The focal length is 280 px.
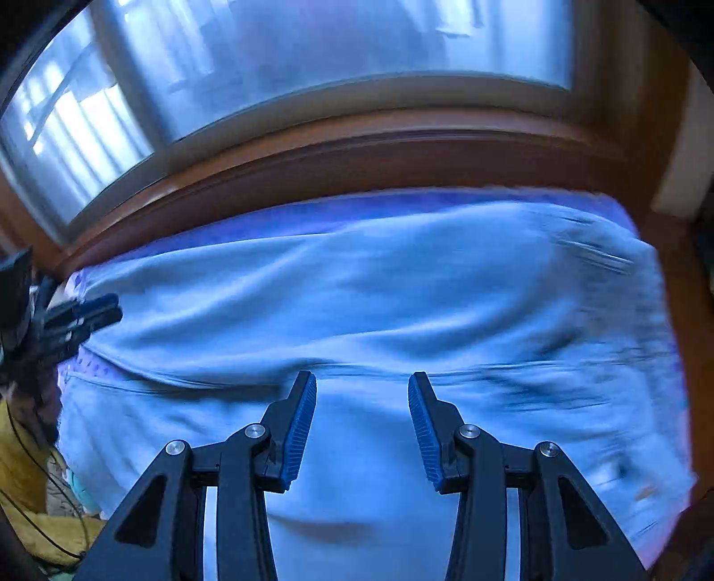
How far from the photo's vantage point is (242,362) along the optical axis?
0.180 meters

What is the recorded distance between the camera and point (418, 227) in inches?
7.84

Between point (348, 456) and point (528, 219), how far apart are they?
21.2cm

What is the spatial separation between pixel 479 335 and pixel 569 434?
90mm

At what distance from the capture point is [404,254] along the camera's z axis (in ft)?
0.642

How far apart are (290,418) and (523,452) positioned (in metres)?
0.078

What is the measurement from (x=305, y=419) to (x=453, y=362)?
0.104m

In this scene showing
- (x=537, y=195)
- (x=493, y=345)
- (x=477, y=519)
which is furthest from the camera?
(x=537, y=195)

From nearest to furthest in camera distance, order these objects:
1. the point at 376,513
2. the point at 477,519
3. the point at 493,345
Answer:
the point at 477,519
the point at 376,513
the point at 493,345

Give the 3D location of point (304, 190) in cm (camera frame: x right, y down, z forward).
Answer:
(-6.3, -12.6, 28.7)

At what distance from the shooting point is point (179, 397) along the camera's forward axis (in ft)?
0.597

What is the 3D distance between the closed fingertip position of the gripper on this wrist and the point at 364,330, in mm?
55

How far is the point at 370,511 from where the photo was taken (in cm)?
11.7

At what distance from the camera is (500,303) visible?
16.9cm

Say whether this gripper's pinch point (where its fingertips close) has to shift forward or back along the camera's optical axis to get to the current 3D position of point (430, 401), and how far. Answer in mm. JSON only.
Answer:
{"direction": "back", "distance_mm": 36}

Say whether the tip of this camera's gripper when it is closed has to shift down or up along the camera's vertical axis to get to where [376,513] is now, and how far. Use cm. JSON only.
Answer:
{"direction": "down", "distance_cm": 7.7}

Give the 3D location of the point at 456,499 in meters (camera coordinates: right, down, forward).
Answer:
(0.050, 0.103, 0.110)

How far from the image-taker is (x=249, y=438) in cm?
7.2

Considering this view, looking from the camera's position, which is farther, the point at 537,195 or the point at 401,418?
the point at 537,195

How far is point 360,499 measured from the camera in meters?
0.121

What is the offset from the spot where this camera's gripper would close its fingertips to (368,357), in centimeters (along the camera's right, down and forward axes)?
(0.4, -0.2, 4.0)

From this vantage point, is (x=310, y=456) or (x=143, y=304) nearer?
(x=310, y=456)

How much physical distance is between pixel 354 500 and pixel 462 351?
111mm

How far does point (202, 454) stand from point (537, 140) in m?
0.341

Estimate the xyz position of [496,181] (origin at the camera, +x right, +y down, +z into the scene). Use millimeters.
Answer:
(147, -130, 249)

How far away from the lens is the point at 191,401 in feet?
0.589
